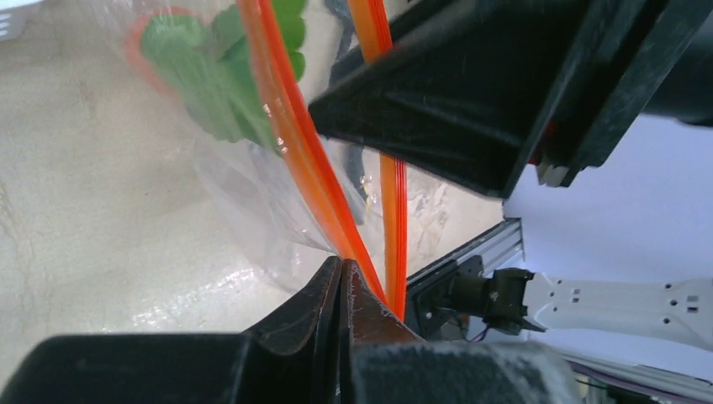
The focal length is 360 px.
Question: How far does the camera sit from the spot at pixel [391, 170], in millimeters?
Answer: Looks like 150mm.

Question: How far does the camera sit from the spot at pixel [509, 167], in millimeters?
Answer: Looks like 123mm.

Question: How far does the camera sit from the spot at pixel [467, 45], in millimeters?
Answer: Looks like 107mm.

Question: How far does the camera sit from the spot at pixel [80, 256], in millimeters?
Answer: Looks like 260mm.

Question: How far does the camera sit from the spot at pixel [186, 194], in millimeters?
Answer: Looks like 312mm.

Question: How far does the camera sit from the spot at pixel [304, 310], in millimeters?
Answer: Looks like 89mm.

